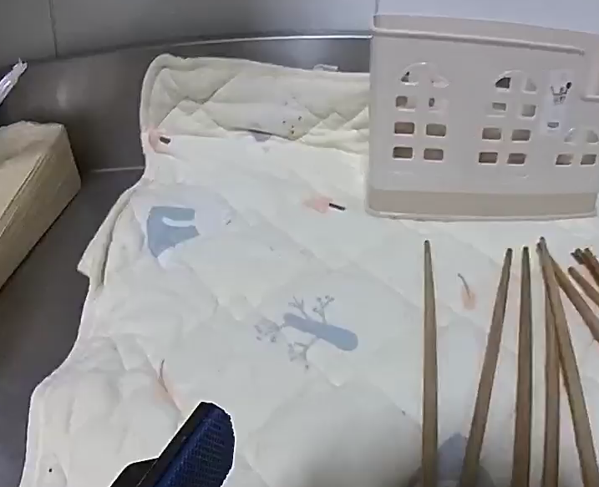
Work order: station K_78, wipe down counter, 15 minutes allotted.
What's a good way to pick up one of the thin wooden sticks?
Grip it gently around the middle
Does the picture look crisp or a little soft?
A little soft
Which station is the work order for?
The work order is for station K_78.
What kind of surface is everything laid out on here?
A padded, printed fabric mat
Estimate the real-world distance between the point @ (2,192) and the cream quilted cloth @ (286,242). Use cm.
24.5
